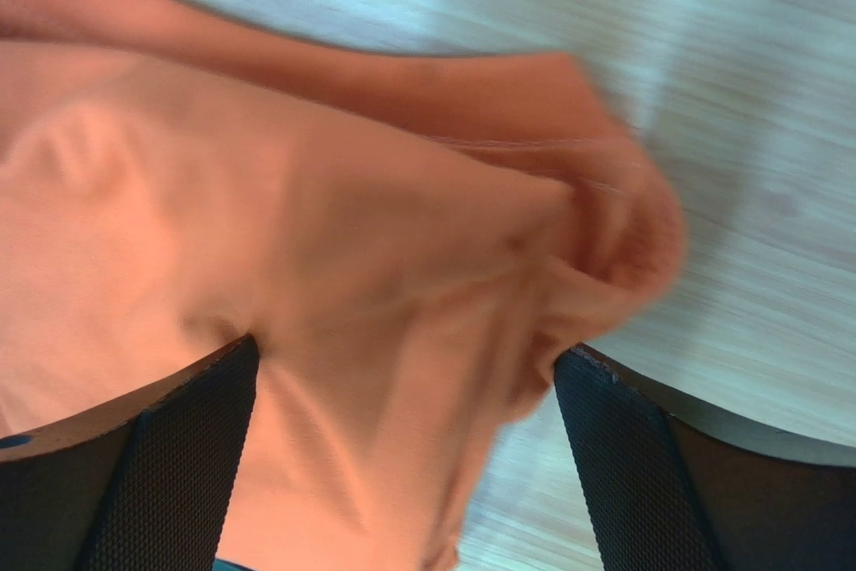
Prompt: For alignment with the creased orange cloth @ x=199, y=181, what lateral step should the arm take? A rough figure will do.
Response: 0.06 m left, roughly.

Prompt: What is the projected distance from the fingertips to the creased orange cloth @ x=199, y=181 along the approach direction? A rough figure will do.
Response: Approximately 0.03 m.

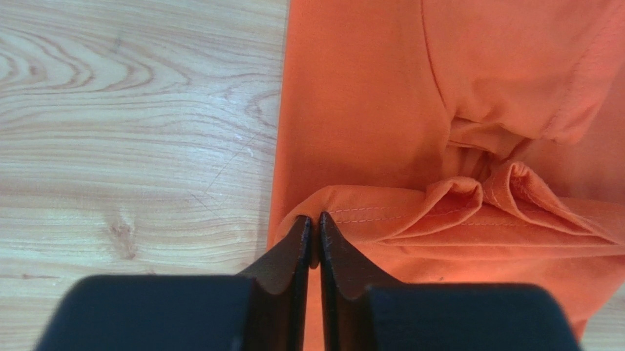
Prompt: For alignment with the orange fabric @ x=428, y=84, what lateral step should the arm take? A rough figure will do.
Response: 0.06 m right, roughly.

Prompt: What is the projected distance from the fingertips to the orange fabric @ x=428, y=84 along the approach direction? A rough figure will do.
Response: Approximately 0.06 m.

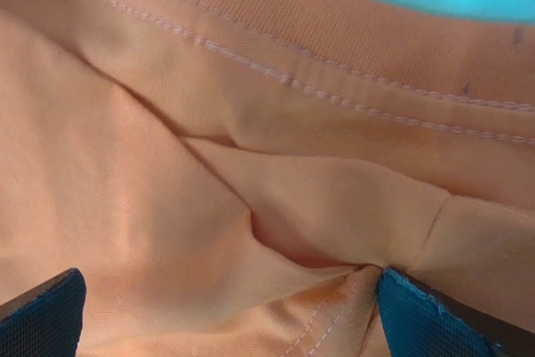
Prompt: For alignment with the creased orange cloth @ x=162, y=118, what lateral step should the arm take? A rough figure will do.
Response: 0.02 m left, roughly.

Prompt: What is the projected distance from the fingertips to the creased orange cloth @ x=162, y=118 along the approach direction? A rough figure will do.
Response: Approximately 0.04 m.

